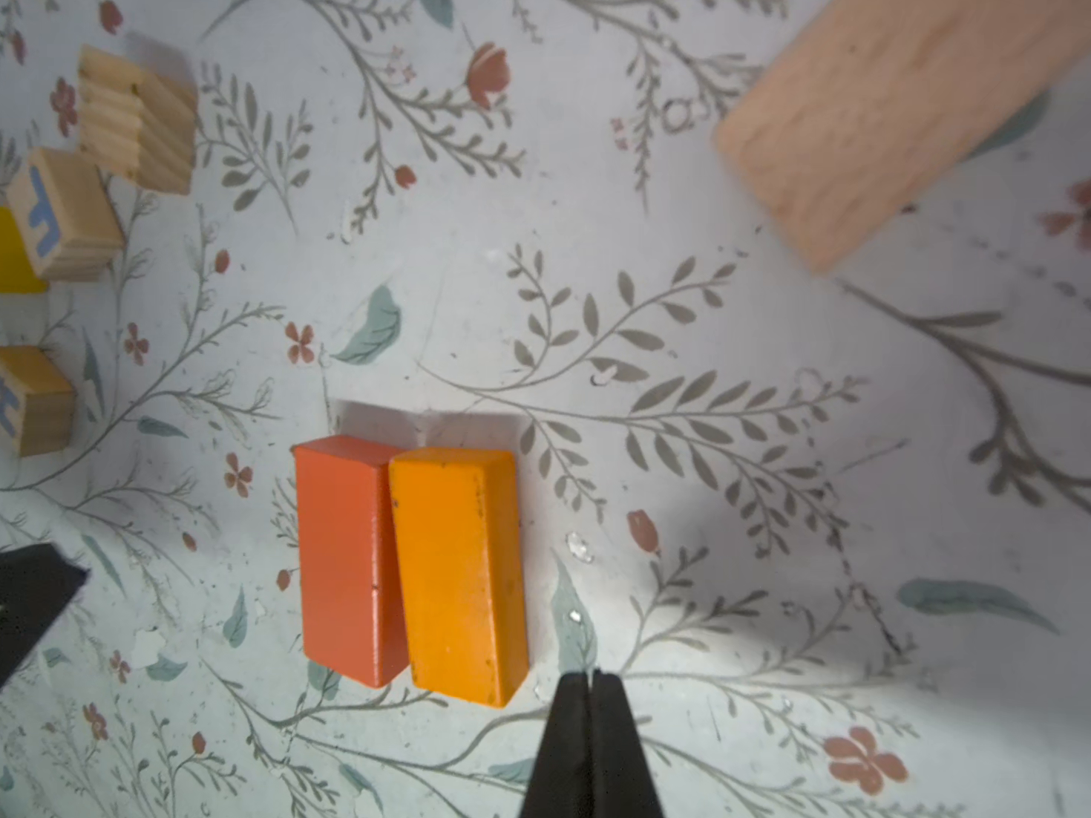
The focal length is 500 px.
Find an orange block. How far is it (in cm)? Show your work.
Position in the image: (456, 488)
Edges: (401, 581), (522, 573)
Span in the image = √((522 − 401)² + (581 − 573)²) = 121 px
Physical span ≈ 3.0 cm
Distance from the camera = focal length × physical span ÷ span in the image = 500 × 3.0 ÷ 121 = 12.4 cm
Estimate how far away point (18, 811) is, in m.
0.29
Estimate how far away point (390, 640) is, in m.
0.13
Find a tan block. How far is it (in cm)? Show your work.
Position in the image: (30, 396)
Edges: (28, 346), (28, 455)
Span in the image = 455 − 346 = 109 px
Physical span ≈ 4.1 cm
Distance from the camera = focal length × physical span ÷ span in the image = 500 × 4.1 ÷ 109 = 18.8 cm
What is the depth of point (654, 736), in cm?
12.1
